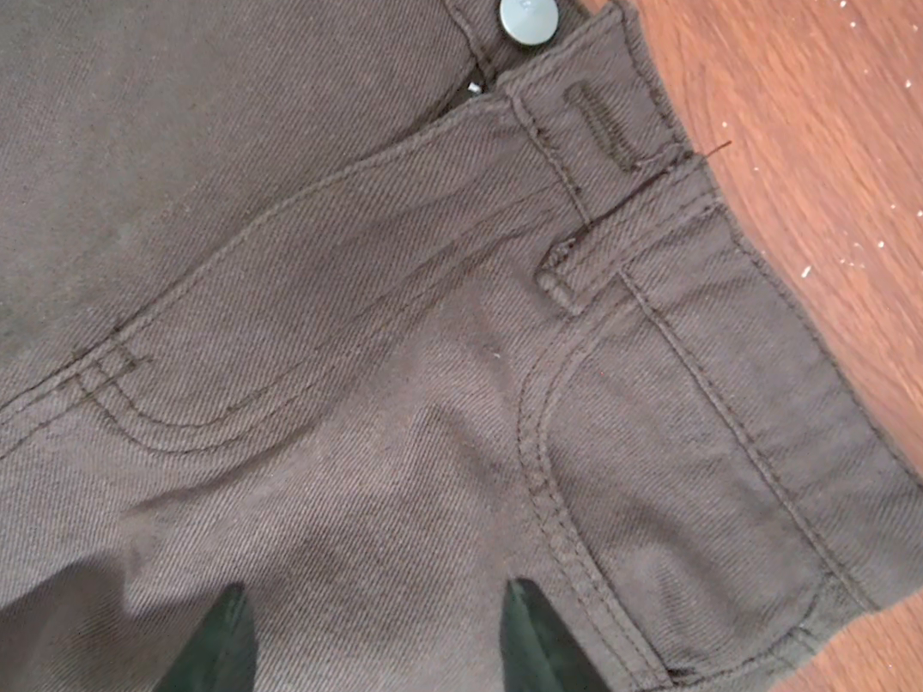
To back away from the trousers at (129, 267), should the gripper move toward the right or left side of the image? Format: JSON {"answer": "right"}
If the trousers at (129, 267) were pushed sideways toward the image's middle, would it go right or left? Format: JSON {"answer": "right"}
